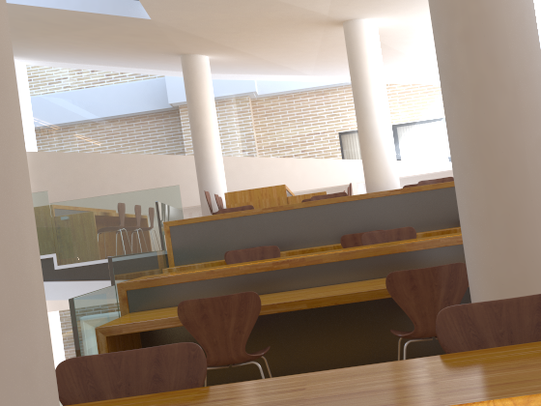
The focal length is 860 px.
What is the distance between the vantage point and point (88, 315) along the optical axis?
164 inches

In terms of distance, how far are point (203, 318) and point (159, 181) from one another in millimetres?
11168

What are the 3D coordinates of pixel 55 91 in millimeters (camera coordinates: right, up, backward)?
(-3809, 1978, -15382)

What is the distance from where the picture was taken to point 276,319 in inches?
193

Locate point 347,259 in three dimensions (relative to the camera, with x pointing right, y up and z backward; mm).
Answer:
(443, -326, -4918)

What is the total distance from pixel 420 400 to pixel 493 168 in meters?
2.07

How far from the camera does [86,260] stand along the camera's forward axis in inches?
412

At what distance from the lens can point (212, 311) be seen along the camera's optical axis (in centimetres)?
395

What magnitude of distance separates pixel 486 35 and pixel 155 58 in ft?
35.9

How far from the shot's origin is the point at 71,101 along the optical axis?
605 inches

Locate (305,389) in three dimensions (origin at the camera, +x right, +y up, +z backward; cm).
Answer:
(7, -38, -174)

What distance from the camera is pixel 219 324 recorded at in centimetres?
395

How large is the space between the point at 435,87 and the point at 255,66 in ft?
10.7

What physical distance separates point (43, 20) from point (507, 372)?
1078cm

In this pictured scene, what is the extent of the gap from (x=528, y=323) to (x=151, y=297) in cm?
318

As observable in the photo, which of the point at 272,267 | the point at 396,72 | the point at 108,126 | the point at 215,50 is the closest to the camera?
the point at 272,267

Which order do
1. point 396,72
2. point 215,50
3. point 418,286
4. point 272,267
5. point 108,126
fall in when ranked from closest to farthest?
point 418,286
point 272,267
point 215,50
point 396,72
point 108,126

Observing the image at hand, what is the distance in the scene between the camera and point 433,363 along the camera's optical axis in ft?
5.95

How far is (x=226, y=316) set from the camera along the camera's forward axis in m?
3.94

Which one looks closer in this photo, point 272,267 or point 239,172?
point 272,267

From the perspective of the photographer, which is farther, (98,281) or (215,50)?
(215,50)

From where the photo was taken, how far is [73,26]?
38.0ft

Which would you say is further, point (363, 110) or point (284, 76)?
point (284, 76)
